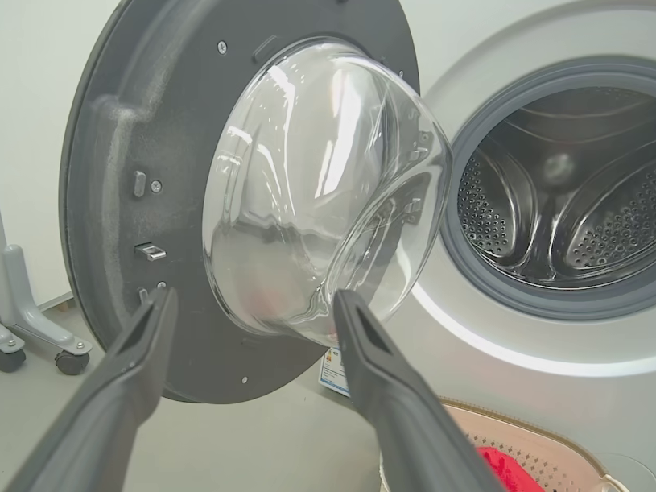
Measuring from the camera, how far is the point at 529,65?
1.636 ft

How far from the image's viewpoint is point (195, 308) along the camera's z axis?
10.84 inches

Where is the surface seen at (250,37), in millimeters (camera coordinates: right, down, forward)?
(-50, -134, 245)

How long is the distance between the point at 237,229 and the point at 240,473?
49.0 centimetres

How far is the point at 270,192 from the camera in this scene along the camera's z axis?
26.5cm

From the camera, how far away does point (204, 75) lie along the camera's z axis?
0.732ft

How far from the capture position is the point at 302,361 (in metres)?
0.455

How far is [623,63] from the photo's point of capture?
468 millimetres

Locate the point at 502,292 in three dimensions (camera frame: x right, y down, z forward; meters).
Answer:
(0.242, 0.068, 0.603)

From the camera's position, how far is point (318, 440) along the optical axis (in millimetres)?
671

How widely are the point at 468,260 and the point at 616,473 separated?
0.355m

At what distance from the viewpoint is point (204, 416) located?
2.204ft

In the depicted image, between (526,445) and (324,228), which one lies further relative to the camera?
(526,445)

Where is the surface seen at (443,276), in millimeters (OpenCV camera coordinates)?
(167, 48, 623)

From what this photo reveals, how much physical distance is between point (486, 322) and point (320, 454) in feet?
1.093

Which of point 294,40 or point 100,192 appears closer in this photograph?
point 100,192

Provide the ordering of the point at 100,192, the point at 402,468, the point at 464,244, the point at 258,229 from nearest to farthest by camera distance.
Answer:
the point at 402,468 → the point at 100,192 → the point at 258,229 → the point at 464,244

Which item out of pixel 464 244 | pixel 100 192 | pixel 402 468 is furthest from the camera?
pixel 464 244

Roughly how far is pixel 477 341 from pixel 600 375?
14.9cm

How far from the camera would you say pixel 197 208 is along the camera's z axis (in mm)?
250

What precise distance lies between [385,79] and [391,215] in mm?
110

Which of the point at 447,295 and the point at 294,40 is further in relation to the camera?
the point at 447,295

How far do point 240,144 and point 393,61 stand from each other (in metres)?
0.221
